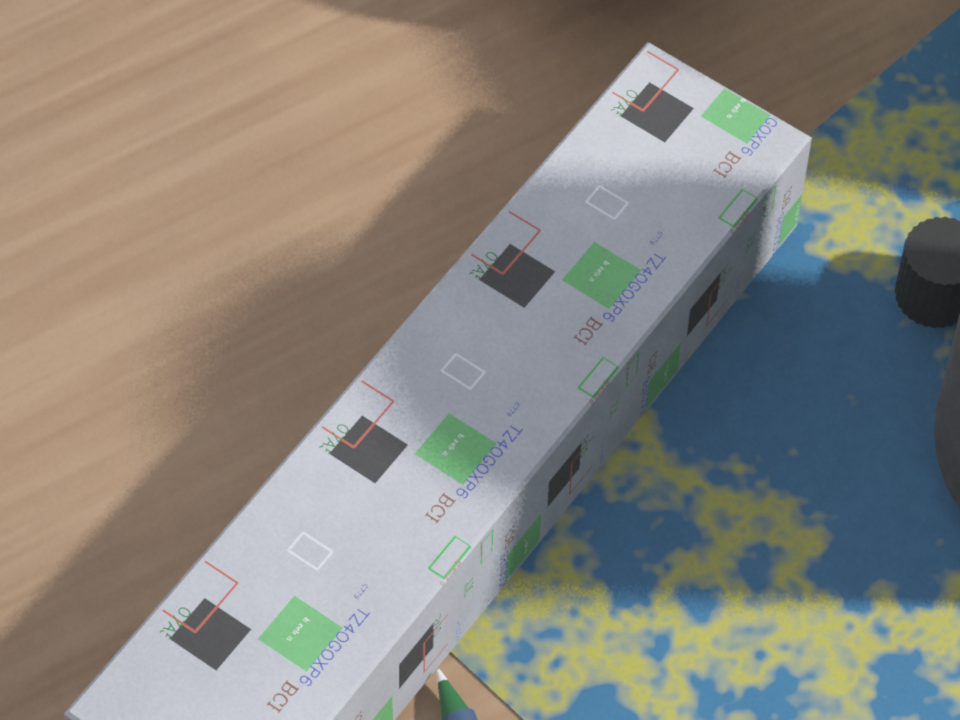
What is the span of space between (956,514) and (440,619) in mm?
117

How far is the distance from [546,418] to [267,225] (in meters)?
0.100

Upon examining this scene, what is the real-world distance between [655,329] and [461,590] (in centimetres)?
6.9

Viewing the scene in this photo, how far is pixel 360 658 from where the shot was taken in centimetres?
68.1

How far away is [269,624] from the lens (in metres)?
0.684

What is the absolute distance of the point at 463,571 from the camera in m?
0.697

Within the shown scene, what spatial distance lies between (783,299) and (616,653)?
0.095 meters

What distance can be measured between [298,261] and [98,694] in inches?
5.25

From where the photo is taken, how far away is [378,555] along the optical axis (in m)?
0.693

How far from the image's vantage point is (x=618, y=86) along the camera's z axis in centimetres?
75.2

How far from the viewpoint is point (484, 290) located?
72.5cm

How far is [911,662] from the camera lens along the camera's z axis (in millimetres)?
722

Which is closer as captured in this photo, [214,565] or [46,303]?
[214,565]

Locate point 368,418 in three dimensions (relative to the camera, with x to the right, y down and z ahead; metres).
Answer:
(-0.023, 0.012, 0.709)

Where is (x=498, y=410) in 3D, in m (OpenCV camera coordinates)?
(0.004, 0.010, 0.710)

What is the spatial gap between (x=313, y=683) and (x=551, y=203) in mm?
122

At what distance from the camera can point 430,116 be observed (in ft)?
2.599

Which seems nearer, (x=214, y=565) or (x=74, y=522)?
(x=214, y=565)

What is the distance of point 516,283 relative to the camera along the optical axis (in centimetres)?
72.6

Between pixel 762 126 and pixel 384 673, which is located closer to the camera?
pixel 384 673

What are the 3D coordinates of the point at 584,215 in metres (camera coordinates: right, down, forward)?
(0.022, -0.031, 0.735)
